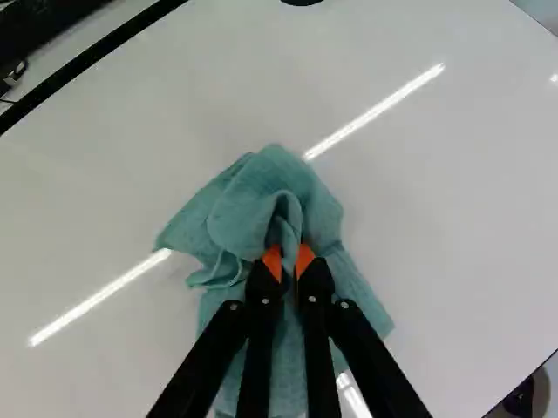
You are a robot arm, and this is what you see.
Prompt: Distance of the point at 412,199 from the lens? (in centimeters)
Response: 21.1 cm

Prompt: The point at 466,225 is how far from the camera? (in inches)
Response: 7.9 in

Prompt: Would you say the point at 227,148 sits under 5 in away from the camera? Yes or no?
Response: No

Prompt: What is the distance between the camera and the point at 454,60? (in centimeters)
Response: 23.9 cm

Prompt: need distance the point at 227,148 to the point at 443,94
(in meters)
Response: 0.253 m

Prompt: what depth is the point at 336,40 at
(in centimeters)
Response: 25.9 cm

